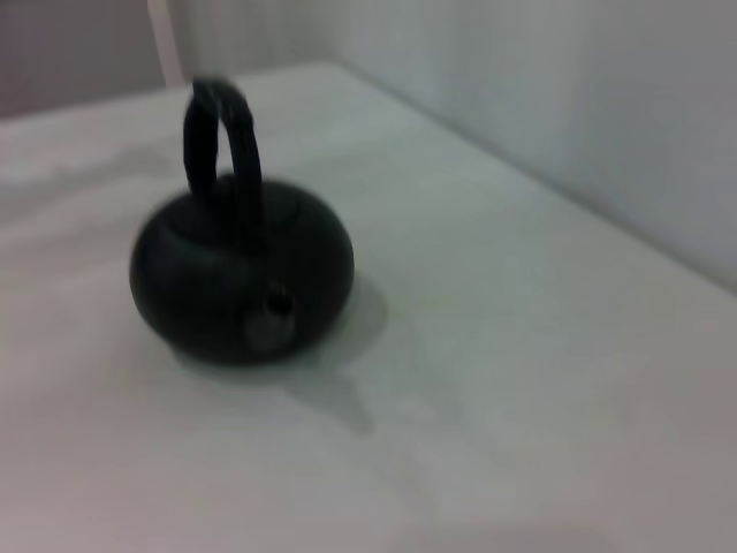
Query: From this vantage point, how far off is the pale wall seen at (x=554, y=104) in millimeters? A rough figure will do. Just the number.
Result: 513
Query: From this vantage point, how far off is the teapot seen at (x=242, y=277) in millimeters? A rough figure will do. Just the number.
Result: 354
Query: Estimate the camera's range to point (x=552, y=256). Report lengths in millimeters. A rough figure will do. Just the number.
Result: 484
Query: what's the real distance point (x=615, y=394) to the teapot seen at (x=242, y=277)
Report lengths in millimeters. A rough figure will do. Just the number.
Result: 207
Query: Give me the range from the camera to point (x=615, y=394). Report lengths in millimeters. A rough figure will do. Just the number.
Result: 375
